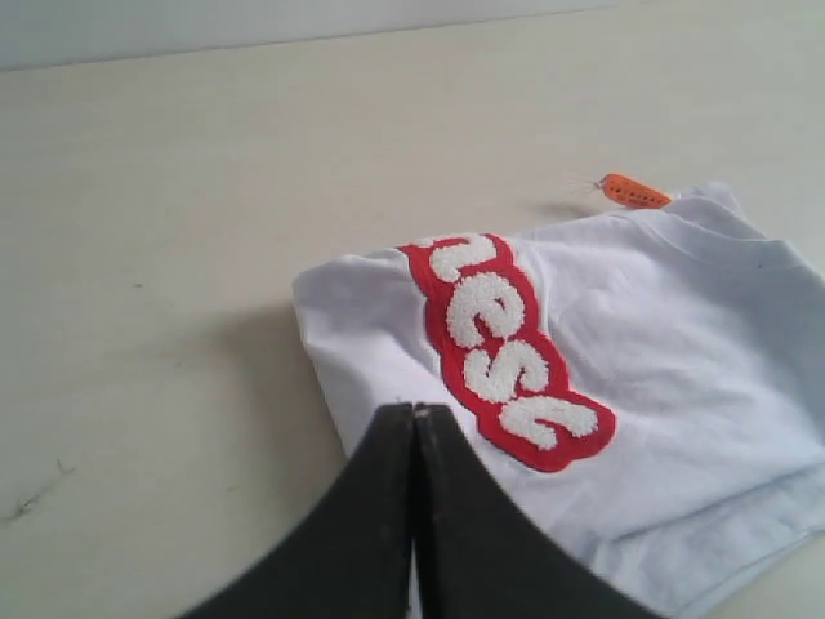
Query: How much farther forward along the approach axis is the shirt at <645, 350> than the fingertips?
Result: 213mm.
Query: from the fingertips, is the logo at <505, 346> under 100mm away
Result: No.
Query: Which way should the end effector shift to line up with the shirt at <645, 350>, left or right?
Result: Right.
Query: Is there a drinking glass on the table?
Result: No, there isn't one.
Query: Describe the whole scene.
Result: A folded white cloth item, possibly a shirt, lies on a pale, plain surface, with fuzzy white letters on a red patch across it. A small orange object with thin bristly strands at one end sits by its far edge. The dark tip of a gripper reaches in from the bottom of the view.
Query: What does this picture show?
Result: It shows a folded white piece of fabric with a red and white lettered patch on a pale surface, a small orange object beside it, and a dark gripper in the foreground.
